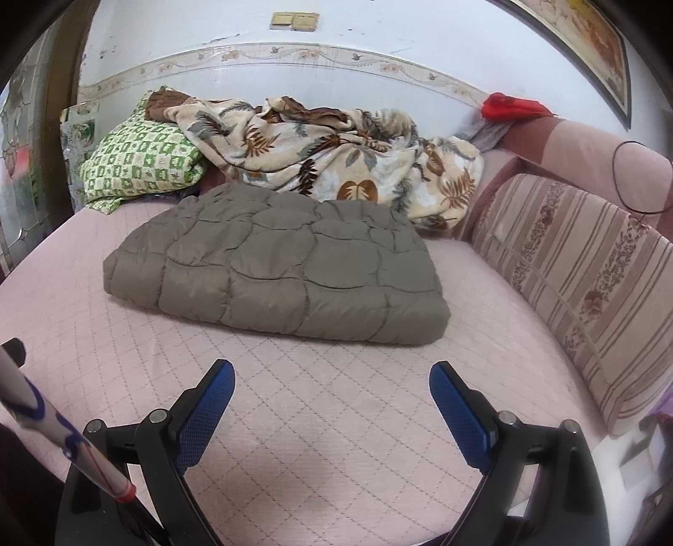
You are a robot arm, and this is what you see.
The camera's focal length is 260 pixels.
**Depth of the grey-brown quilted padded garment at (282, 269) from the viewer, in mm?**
About 323 mm from the camera.

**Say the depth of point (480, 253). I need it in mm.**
Point (480, 253) sits about 713 mm away.

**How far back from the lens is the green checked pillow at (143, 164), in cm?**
Estimated at 50.8 cm.

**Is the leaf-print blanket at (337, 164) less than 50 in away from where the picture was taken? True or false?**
True

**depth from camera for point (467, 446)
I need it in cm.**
6.8 cm from the camera.

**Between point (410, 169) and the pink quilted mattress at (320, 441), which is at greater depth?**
Farther: point (410, 169)

